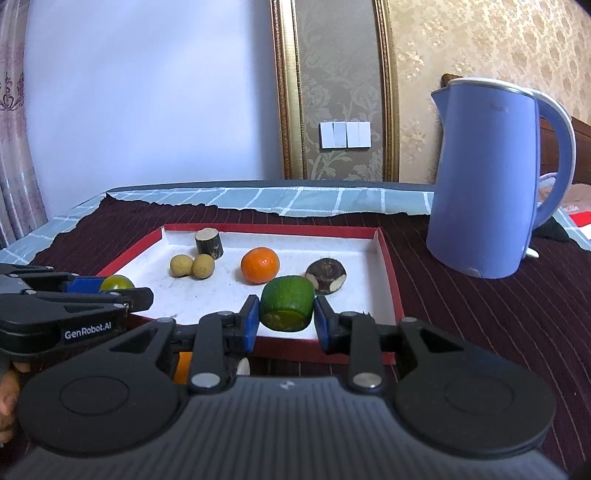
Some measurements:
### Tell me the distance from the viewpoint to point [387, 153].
89.4 cm.

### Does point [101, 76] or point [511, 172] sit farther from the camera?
That would be point [101, 76].

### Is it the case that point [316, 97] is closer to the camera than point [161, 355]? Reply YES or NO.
NO

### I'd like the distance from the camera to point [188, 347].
That's 8.6 cm.

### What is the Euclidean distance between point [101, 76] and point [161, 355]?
Close to 126.0 cm.

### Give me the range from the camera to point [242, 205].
I'd say 56.0 cm.

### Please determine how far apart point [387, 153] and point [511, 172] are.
Best guess: 71.7 cm.

